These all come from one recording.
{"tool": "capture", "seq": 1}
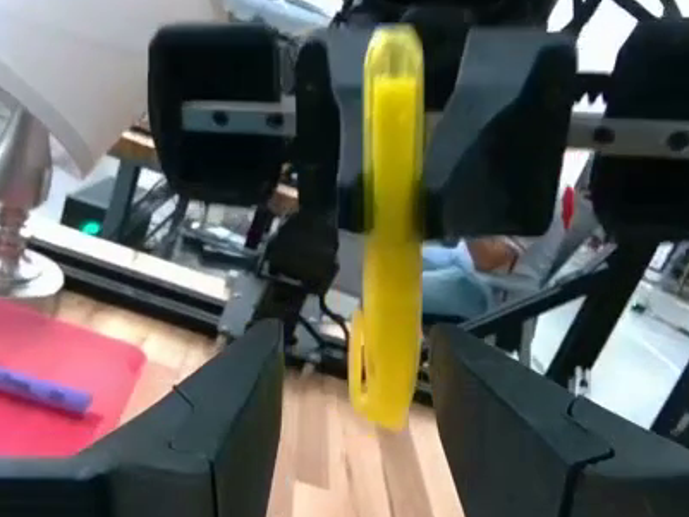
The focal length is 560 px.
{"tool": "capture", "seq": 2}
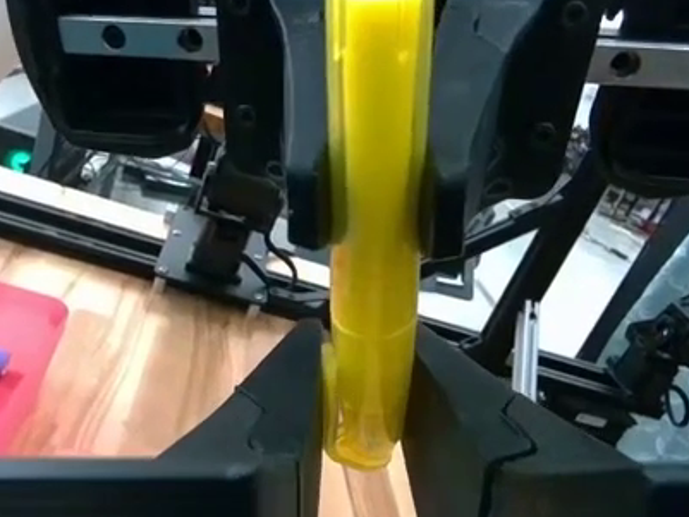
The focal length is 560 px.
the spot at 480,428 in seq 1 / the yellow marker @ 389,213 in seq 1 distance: 42 mm
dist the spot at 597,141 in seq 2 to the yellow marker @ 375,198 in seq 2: 106 mm
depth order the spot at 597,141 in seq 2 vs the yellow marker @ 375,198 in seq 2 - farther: the spot at 597,141 in seq 2
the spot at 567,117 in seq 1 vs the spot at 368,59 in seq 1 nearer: the spot at 368,59 in seq 1
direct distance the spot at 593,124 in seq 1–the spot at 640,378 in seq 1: 3858 mm
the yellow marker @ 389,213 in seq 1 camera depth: 105 mm
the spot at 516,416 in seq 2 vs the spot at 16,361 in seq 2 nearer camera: the spot at 516,416 in seq 2
